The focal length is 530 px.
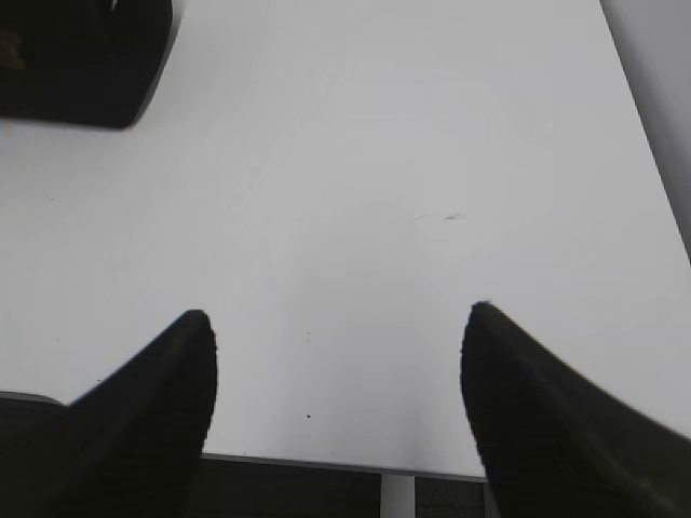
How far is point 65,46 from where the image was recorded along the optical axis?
399mm

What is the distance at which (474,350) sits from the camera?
11.2 cm

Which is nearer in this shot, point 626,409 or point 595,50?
point 626,409

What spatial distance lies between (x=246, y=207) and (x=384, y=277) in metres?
0.12

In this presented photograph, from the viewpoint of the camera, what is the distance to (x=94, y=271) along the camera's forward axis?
370 millimetres

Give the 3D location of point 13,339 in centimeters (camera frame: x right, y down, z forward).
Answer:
(-21.3, 6.4, 34.1)

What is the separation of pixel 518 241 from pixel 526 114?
142 millimetres

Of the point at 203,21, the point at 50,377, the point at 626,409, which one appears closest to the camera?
the point at 626,409

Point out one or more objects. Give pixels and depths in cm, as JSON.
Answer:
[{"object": "bag", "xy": [87, 60], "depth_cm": 40.6}]

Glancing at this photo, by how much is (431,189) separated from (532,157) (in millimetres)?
101

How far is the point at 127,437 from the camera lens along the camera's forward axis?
0.07 metres

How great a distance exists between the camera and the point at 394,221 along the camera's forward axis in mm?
413

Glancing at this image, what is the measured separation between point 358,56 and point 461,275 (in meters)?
0.25

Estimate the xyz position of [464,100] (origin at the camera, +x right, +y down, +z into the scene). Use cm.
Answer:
(10.8, -12.8, 49.1)

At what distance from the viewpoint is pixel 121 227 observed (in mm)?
391

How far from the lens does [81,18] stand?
0.38 meters

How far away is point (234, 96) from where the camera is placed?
47.0 centimetres

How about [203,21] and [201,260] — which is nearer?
[201,260]
